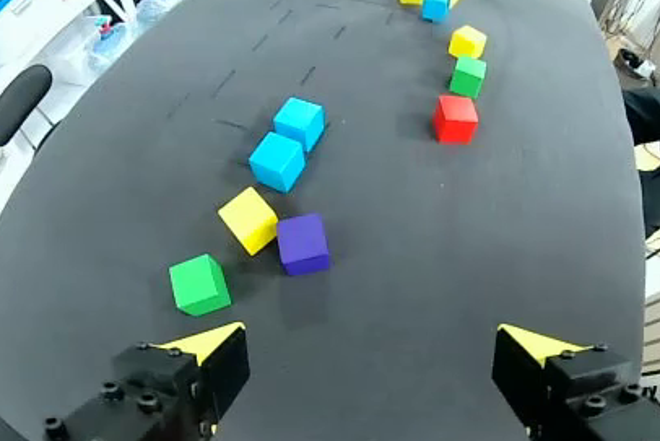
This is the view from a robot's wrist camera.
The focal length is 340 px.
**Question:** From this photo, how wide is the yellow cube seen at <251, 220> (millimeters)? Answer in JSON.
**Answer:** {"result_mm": 30}

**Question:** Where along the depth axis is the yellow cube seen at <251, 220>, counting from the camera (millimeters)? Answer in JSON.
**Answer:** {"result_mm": 219}

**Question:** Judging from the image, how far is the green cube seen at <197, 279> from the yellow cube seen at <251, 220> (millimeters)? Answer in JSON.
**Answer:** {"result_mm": 54}

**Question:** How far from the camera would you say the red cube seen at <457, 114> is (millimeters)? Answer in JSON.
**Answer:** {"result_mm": 275}

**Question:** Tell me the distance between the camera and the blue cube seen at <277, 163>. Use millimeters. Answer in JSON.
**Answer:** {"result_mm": 242}

